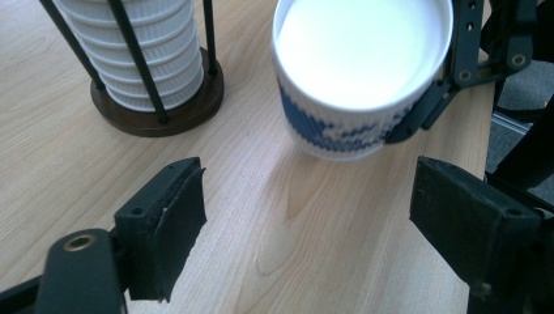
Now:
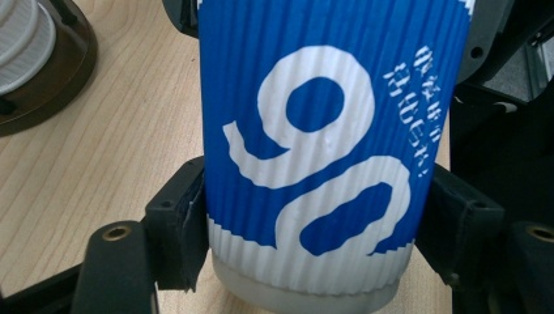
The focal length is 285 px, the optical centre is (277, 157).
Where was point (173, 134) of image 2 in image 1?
[262, 162]
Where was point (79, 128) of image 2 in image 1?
[200, 143]
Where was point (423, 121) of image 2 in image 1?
moved
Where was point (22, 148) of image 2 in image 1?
[162, 147]
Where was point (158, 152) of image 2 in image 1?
[250, 173]
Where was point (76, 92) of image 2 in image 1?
[204, 118]
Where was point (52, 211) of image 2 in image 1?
hidden
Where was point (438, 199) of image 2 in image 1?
on the gripper
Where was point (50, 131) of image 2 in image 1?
[181, 140]
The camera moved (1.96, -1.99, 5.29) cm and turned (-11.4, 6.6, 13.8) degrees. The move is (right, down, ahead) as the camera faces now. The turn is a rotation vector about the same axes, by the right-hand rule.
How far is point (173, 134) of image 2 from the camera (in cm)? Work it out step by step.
In image 1: (262, 162)
Lens distortion: small
With the camera's turn undone = (262, 162) rotated by (11.4, -6.6, -13.8) degrees = (223, 113)
Disparity in x = 223 - 173 = 50 px
Pixels from centre = 223 - 277 = -54 px
Depth = (focal length · move right - pixels from centre · move ahead) / disparity = (285 · 1.96 - (-54) · 5.29) / 50 = (558.6 - (-285.66)) / 50 = 844.26 / 50 = 16.9 cm
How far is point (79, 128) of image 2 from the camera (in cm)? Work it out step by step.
In image 1: (200, 143)
Lens distortion: small
With the camera's turn undone = (200, 143) rotated by (11.4, -6.6, -13.8) degrees = (153, 108)
Disparity in x = 153 - 79 = 74 px
Pixels from centre = 153 - 277 = -124 px
Depth = (focal length · move right - pixels from centre · move ahead) / disparity = (285 · 1.96 - (-124) · 5.29) / 74 = (558.6 - (-655.96)) / 74 = 1214.56 / 74 = 16.4 cm
